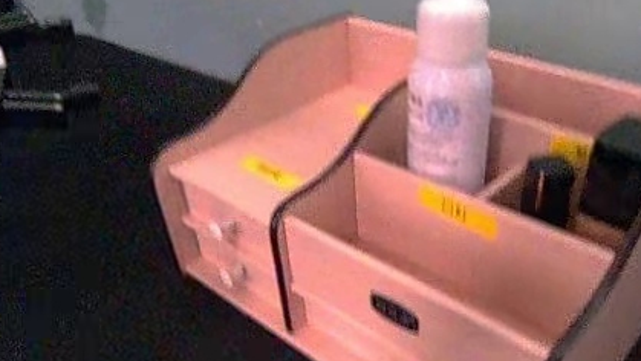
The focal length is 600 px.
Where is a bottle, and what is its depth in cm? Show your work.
Position in the image: (449, 83)
Endpoints: (408, 90), (489, 92)
Size in pixels = √((489 − 408)² + (92 − 90)²) = 81 px
Physical size ≈ 4.1 cm
Depth = focal length × physical size / size in pixels = 600 × 4.1 / 81 = 30.4 cm
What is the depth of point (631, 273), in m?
0.275
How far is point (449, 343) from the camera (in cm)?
27.8
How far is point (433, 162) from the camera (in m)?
0.322
